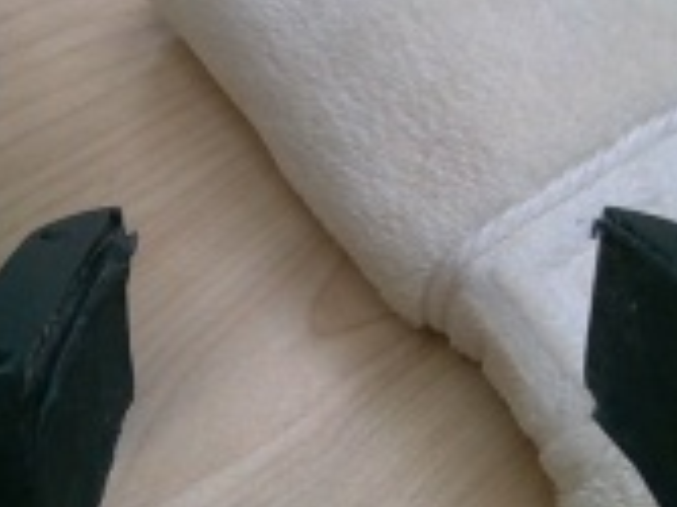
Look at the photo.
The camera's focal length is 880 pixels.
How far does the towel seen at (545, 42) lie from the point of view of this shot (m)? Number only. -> 0.17
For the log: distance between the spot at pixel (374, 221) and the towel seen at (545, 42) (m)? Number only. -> 0.05
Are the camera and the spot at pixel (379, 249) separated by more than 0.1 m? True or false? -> True.
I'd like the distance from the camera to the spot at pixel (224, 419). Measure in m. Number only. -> 0.18
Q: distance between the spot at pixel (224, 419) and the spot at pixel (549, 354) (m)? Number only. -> 0.06
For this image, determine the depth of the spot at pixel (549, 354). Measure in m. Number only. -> 0.16
